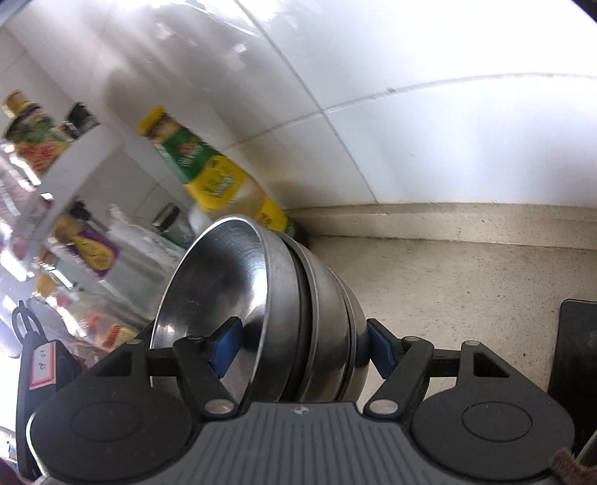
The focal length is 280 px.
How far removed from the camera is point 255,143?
30.7cm

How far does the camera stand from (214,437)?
0.043 meters

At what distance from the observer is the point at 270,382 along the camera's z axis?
84mm

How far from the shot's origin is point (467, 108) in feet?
0.532

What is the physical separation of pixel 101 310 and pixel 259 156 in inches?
10.55

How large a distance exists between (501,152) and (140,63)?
391 millimetres

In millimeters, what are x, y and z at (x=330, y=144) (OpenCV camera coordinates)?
(31, -96, 262)

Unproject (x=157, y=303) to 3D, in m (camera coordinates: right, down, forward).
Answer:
(-0.153, 0.064, 0.271)

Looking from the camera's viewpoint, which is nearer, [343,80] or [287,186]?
[343,80]

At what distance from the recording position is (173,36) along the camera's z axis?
203 millimetres

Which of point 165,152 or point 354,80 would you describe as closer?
point 354,80

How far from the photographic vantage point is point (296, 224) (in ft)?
1.292

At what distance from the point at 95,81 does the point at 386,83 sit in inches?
16.80

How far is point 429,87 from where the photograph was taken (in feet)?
0.545

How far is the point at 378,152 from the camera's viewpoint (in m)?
0.244

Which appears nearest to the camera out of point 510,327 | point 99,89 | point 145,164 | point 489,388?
point 489,388

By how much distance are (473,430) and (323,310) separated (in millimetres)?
67
